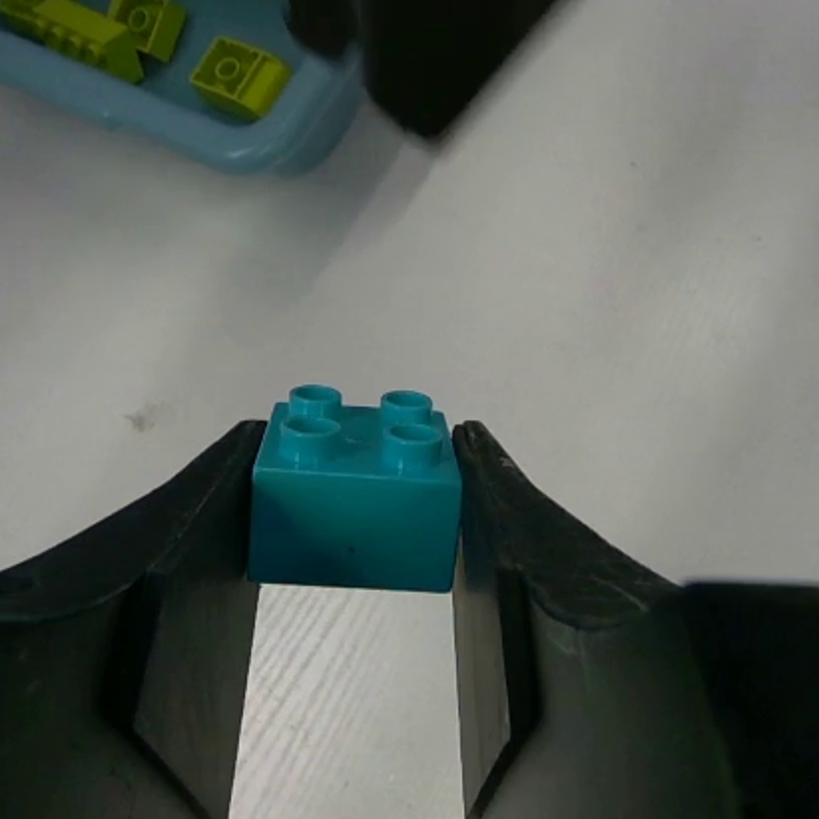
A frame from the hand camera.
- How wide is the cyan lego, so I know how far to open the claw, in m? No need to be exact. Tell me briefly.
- 0.03 m wide.
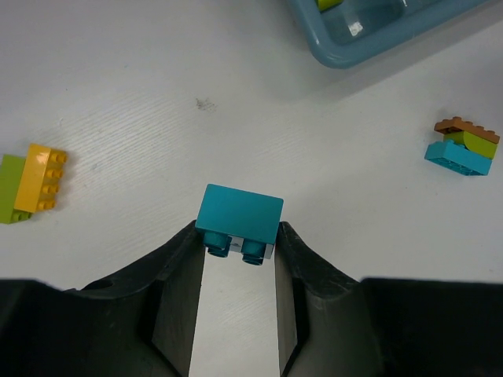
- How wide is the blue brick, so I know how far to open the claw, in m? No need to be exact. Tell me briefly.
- 0.03 m wide.
